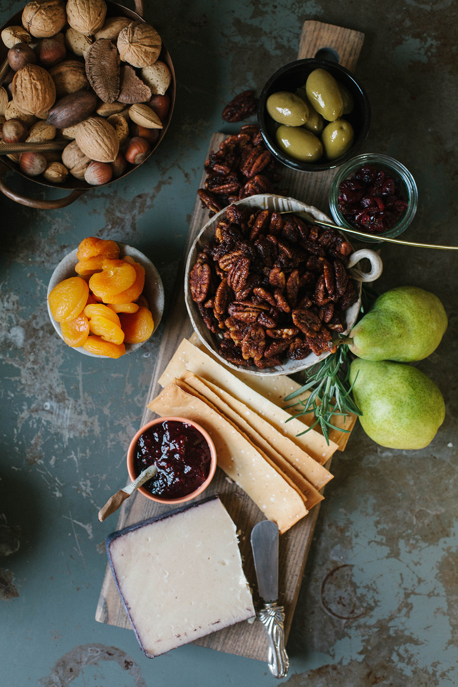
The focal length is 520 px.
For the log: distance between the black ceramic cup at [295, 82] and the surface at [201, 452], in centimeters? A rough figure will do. 32 centimeters
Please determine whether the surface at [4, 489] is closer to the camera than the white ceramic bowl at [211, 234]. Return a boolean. False
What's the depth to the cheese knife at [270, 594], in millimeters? 461 millimeters
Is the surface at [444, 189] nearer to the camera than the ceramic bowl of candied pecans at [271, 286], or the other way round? The ceramic bowl of candied pecans at [271, 286]
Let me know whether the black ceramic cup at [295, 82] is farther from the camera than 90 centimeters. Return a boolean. False
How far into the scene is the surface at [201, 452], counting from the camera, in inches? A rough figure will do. 18 inches
